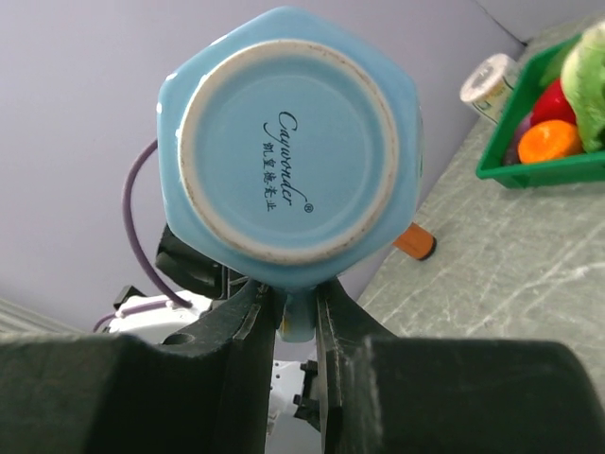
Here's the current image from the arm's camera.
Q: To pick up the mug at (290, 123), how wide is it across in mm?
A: 61 millimetres
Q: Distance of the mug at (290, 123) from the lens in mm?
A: 81 millimetres
